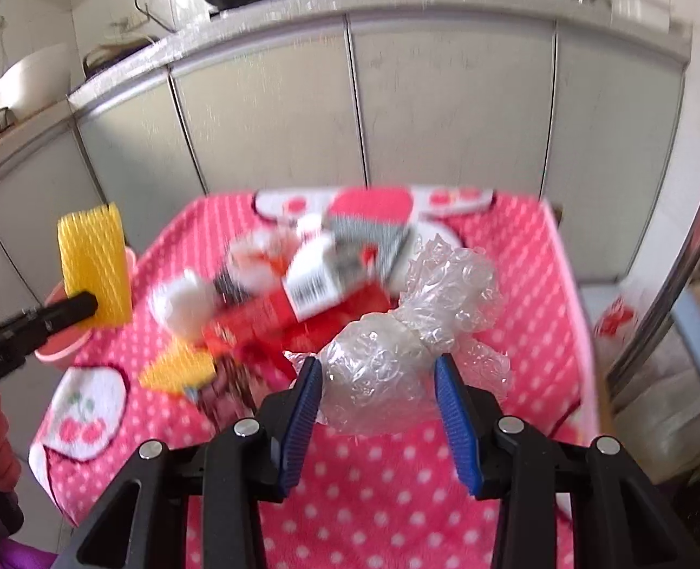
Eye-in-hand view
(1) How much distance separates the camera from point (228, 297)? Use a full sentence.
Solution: The distance between the camera and point (228, 297) comes out to 27.5cm.
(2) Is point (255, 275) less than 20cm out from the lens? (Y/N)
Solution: N
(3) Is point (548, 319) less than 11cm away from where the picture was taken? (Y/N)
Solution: N
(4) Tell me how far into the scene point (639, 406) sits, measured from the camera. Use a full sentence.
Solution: The distance from the camera to point (639, 406) is 28.8cm.
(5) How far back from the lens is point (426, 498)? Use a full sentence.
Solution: Relative to the camera, point (426, 498) sits at a depth of 15.8cm.
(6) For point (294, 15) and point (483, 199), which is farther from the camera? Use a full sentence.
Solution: Of the pair point (294, 15) and point (483, 199), the one farther out is point (294, 15).
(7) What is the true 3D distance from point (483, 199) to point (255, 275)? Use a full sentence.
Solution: Going straight from point (483, 199) to point (255, 275) covers 26.3cm.
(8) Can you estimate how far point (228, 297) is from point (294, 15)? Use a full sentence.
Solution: The distance separating point (294, 15) and point (228, 297) is roughly 50.5cm.
